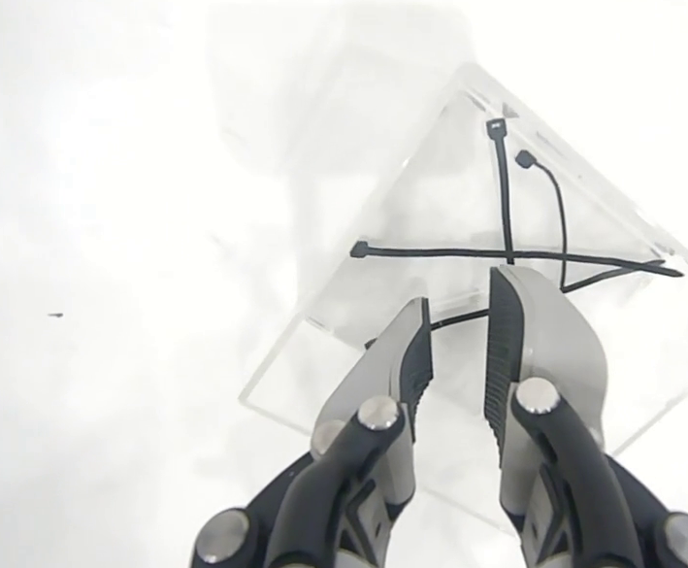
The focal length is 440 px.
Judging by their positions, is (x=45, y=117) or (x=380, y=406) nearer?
(x=380, y=406)

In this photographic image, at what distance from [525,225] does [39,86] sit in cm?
13.2

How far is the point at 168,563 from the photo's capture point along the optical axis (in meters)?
0.214

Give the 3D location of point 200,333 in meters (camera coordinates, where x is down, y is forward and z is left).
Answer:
(0.017, 0.160, 0.044)

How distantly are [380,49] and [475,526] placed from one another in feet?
0.617

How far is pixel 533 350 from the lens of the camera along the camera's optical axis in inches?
3.35

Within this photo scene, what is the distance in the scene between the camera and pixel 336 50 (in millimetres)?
115

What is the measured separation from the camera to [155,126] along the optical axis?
13.3cm

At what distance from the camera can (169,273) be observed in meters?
0.152

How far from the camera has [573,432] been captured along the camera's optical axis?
0.231ft

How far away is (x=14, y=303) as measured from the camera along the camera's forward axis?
16.7 cm

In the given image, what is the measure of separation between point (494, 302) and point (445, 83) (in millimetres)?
59

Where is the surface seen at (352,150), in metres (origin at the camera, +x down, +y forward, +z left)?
(-0.037, 0.124, -0.004)

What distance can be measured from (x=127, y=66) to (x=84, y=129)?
0.022 m

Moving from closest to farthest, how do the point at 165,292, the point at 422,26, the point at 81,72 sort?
1. the point at 422,26
2. the point at 81,72
3. the point at 165,292

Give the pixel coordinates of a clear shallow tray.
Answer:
[674, 360]

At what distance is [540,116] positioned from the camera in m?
0.109

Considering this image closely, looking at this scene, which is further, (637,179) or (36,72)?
(36,72)
